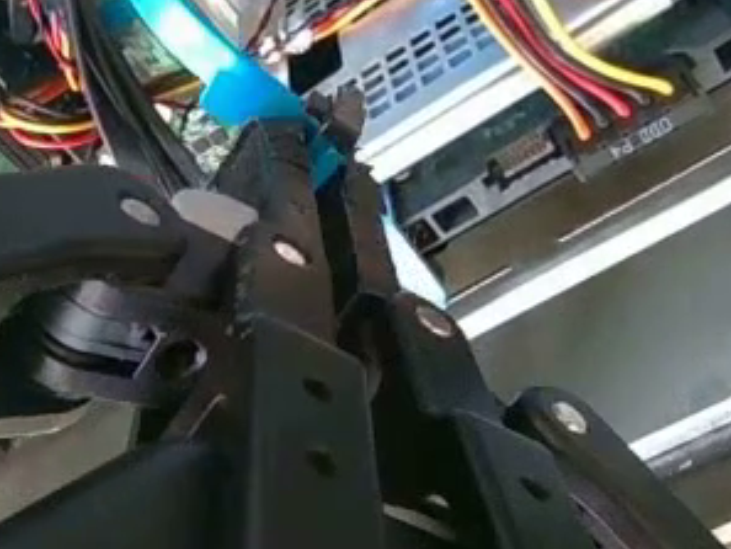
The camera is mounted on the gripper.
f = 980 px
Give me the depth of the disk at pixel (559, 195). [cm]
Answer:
19.1 cm
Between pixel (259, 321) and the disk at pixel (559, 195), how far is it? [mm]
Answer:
107 mm
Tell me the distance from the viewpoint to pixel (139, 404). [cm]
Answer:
10.9 cm
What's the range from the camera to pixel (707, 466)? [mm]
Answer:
209 mm
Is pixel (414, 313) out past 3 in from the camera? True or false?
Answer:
true
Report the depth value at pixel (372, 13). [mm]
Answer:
247 mm
